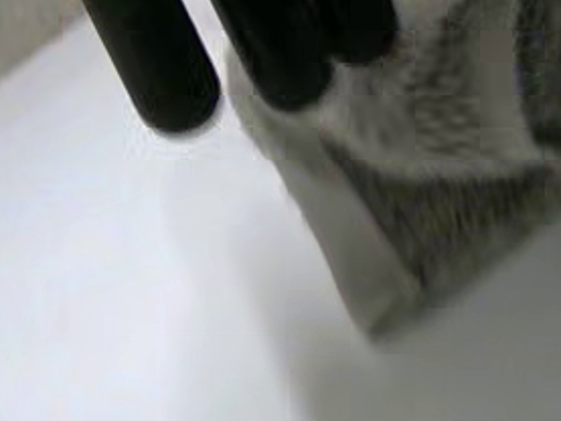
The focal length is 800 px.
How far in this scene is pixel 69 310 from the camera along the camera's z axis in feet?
1.026

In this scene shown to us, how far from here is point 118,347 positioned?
273mm

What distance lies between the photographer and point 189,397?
23.2 centimetres

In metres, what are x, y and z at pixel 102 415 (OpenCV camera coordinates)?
(-0.051, 0.060, 0.251)

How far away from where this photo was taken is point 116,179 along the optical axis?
37.6 centimetres

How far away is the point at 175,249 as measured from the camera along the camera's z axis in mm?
295

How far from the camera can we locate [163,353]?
0.835ft

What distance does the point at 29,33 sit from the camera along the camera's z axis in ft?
2.283

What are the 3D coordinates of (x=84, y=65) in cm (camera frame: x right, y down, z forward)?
(-13.3, -10.1, 56.9)

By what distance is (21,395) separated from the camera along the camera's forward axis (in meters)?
0.289

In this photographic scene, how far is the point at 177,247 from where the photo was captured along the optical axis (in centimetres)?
29.6

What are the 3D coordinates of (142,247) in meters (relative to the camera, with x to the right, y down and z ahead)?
(-0.050, 0.013, 0.312)
